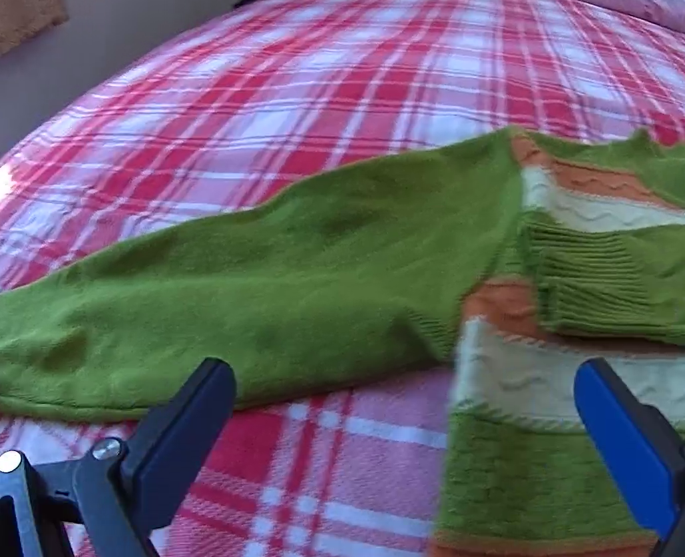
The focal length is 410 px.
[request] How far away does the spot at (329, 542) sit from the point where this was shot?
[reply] around 13 cm
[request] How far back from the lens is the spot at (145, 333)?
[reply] around 19 cm
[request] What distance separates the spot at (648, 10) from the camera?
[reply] around 74 cm
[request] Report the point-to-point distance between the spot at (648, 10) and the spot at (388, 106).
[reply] around 113 cm
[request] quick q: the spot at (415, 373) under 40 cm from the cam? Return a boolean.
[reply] true
